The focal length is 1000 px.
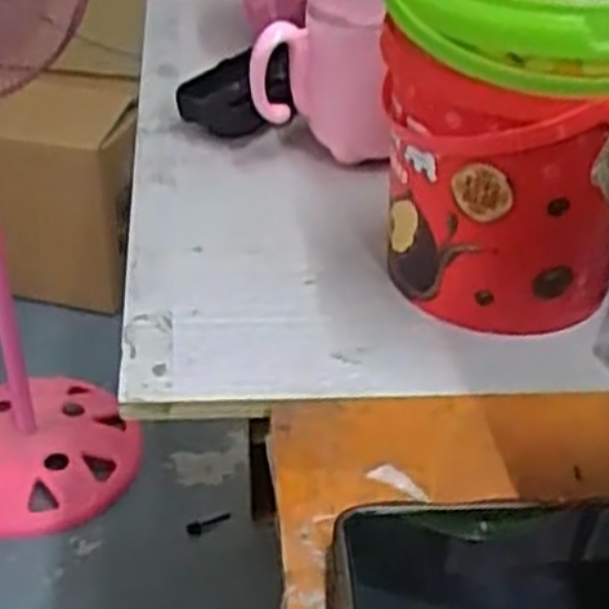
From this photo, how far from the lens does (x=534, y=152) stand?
0.41 metres

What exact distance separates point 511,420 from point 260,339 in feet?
0.39

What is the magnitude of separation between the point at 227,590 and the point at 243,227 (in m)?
0.76

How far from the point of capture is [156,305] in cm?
48.0

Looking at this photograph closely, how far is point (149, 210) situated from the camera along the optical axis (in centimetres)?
53.4

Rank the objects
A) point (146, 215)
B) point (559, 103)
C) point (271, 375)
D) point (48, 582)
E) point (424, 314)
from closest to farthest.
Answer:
point (559, 103) < point (271, 375) < point (424, 314) < point (146, 215) < point (48, 582)

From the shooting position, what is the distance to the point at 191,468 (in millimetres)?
1393

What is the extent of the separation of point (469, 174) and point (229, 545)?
3.017 ft

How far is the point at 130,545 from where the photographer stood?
1251 mm

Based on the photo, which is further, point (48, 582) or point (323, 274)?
point (48, 582)

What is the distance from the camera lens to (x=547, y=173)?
1.351 ft

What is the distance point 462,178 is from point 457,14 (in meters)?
0.07

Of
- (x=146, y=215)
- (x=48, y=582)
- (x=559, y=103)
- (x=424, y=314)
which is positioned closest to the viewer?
(x=559, y=103)

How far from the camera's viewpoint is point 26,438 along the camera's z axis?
1.35 metres

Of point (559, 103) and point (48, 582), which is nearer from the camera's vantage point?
point (559, 103)

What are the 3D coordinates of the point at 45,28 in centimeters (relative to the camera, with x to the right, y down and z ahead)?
(-29.9, -31.7, 116.9)

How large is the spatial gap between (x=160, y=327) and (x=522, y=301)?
16.4cm

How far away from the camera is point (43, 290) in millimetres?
1820

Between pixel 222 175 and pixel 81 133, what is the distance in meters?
0.98

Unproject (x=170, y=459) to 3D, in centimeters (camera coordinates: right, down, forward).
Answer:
(-18.8, 21.7, 139.0)

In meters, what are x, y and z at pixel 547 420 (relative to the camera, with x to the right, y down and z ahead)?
(0.097, 0.047, 0.407)

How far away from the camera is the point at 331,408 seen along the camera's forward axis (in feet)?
1.37

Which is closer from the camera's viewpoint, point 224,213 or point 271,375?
point 271,375
